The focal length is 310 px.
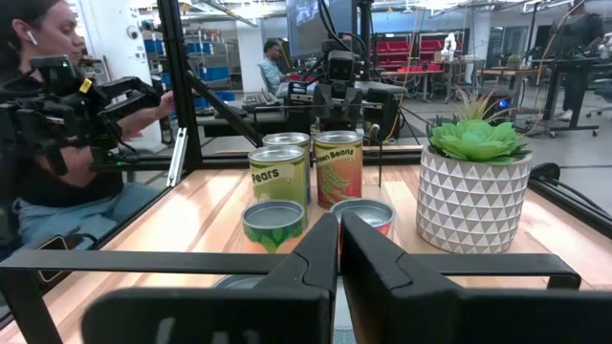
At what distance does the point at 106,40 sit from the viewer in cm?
370.8

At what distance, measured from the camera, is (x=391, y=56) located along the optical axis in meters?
4.359

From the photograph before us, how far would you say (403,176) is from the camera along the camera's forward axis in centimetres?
70.7

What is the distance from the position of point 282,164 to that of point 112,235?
0.362 meters

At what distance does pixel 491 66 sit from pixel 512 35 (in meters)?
0.429

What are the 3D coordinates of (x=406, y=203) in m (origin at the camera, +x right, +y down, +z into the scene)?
(0.176, 0.051, 0.571)

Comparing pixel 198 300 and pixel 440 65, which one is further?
pixel 440 65

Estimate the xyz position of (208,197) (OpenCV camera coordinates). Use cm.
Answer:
(-21.5, 4.8, 66.6)

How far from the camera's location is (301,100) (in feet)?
1.920

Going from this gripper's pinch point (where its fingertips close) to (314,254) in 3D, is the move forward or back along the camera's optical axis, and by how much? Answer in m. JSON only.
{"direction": "back", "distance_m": 0.035}

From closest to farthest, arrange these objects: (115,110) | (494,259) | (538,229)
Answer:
(494,259) < (538,229) < (115,110)

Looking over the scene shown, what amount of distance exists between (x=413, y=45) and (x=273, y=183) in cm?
453.1

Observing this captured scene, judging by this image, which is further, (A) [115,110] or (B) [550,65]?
(B) [550,65]

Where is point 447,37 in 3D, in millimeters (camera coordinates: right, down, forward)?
(1852, -1857, 4210)

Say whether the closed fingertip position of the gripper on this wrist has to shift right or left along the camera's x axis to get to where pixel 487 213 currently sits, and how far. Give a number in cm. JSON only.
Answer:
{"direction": "right", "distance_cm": 21.0}

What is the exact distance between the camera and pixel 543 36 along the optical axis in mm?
3988

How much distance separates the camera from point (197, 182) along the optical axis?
75.8 cm

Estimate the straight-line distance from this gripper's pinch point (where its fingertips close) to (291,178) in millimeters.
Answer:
262

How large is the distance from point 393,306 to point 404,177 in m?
0.672

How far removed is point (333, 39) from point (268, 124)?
66.8 centimetres

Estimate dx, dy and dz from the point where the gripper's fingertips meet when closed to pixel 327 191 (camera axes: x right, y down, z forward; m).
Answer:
(0.014, 0.005, 0.337)

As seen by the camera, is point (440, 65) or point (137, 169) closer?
point (137, 169)

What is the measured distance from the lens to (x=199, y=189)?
0.714 m

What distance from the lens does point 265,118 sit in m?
1.251

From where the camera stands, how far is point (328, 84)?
57.2 centimetres

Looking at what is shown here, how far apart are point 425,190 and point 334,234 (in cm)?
36.4

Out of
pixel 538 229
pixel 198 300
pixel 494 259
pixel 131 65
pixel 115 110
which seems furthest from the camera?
pixel 131 65
